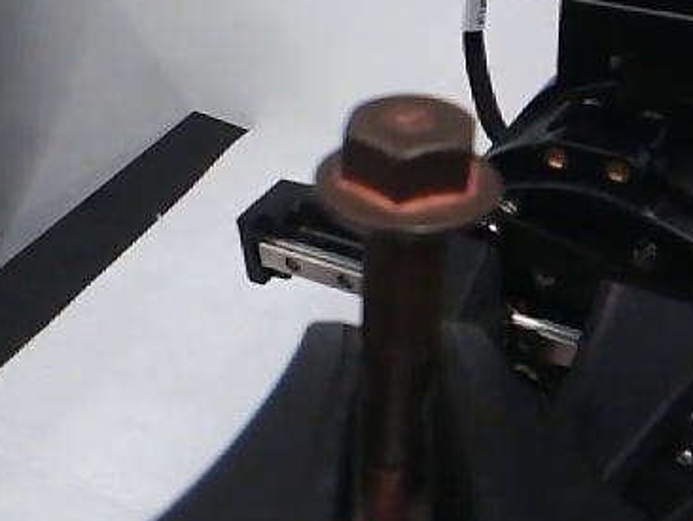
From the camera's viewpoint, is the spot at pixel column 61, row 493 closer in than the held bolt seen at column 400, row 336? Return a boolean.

False

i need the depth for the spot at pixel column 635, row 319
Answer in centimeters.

14.9 cm.

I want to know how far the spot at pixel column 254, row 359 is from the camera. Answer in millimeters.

577 mm.

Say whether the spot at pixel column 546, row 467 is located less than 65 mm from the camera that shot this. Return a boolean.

False

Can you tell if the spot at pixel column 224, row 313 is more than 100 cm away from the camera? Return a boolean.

False

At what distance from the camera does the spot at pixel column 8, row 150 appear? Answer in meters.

0.876 m.

